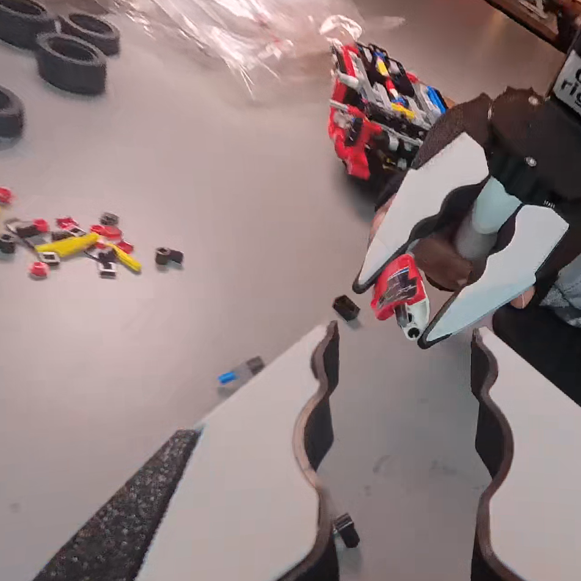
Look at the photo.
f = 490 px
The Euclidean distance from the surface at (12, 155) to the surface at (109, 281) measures 4.5 in.
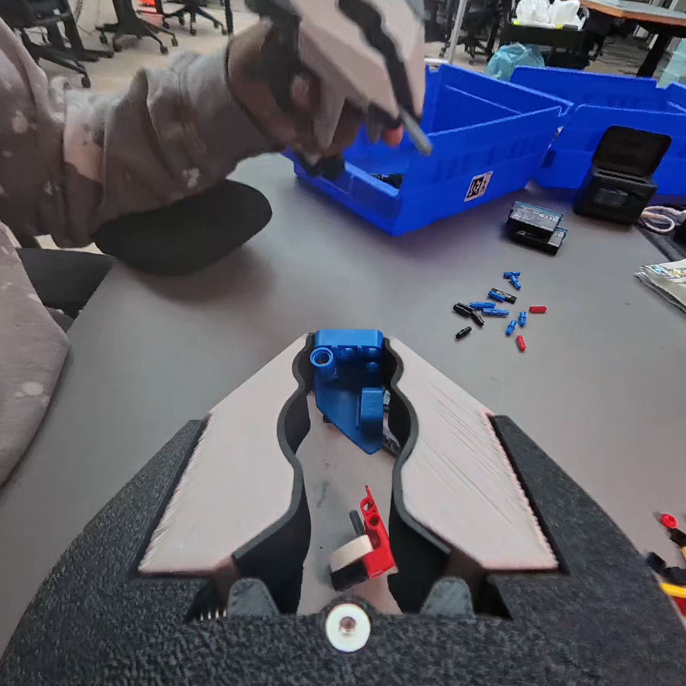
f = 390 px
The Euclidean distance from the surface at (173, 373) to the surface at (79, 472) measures 3.2 in.
